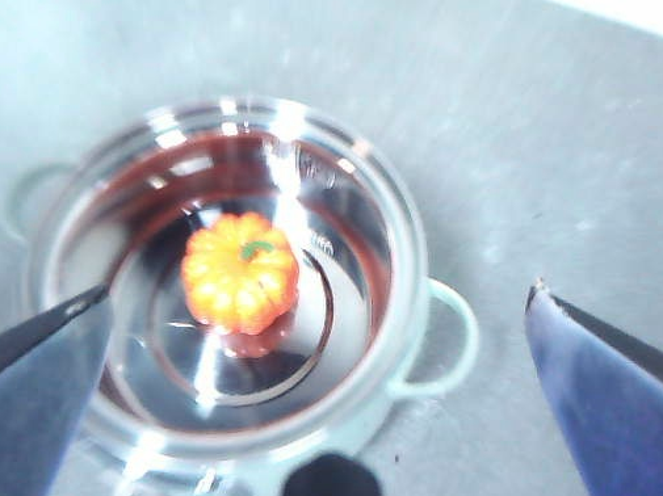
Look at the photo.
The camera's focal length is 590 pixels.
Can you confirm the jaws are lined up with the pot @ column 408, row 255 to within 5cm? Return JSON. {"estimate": false}
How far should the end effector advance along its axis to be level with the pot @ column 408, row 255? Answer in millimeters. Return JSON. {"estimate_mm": 199}
